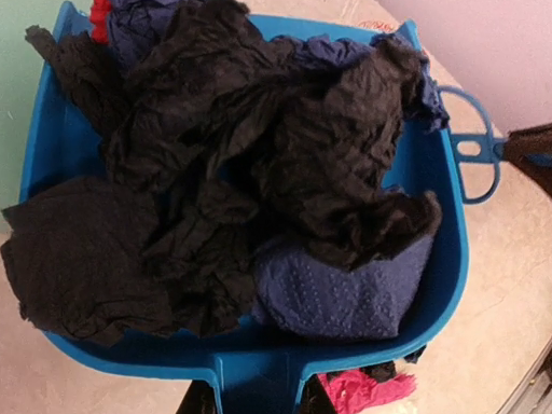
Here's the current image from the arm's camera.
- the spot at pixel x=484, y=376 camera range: 13.8 inches.
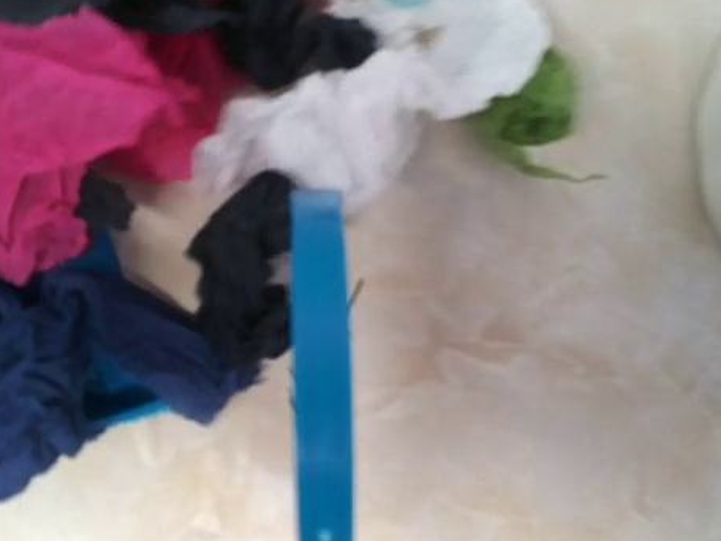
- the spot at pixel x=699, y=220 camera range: 10.6 inches.
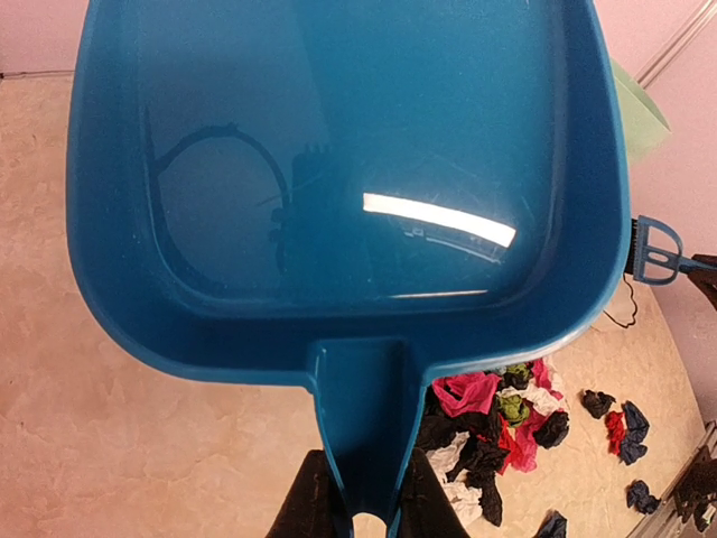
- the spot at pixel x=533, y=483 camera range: 13.4 inches.
